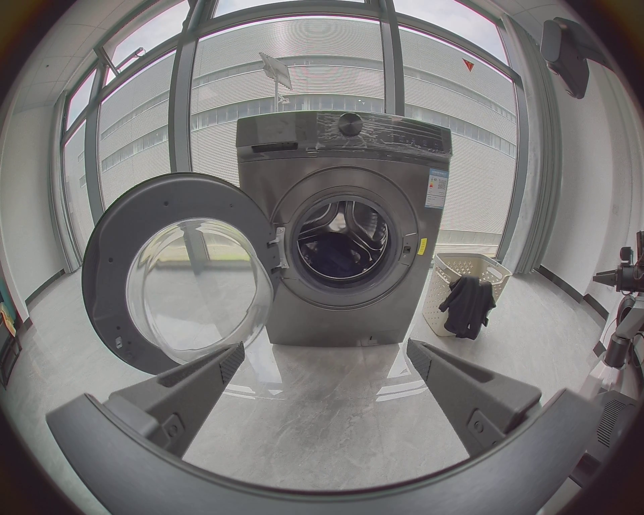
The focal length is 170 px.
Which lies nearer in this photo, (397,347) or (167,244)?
(167,244)

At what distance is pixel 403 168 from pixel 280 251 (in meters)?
0.42

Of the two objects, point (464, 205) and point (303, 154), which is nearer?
point (303, 154)

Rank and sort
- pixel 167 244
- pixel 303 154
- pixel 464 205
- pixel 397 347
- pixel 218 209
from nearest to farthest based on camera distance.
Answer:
pixel 167 244
pixel 218 209
pixel 303 154
pixel 397 347
pixel 464 205

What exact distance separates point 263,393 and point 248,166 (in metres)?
0.73

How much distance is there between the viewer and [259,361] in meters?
0.63

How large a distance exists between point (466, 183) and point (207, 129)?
6.814ft

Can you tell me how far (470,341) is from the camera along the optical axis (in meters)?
0.64

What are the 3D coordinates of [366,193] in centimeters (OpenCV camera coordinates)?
(11.9, -16.9, 43.8)

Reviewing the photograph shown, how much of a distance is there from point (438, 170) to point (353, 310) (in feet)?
1.72

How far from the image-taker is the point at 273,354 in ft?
2.18

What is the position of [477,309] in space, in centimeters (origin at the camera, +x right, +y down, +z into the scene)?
(65.1, 21.9, 55.4)

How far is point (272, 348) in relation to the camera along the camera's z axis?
0.70 m

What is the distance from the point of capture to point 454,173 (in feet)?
3.59

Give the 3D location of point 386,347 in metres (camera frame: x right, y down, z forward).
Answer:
(0.290, 0.404, 0.691)

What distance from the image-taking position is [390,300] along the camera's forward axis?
1.894 ft

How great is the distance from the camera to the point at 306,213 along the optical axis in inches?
18.08

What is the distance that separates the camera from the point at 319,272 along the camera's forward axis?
24.99 inches

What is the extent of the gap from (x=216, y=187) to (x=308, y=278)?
1.211 feet

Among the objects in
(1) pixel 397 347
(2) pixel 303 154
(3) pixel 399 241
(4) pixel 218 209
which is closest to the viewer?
(4) pixel 218 209

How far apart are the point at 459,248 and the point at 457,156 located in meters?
0.83

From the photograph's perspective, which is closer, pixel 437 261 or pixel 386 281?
pixel 386 281

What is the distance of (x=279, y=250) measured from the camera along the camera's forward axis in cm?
51.2
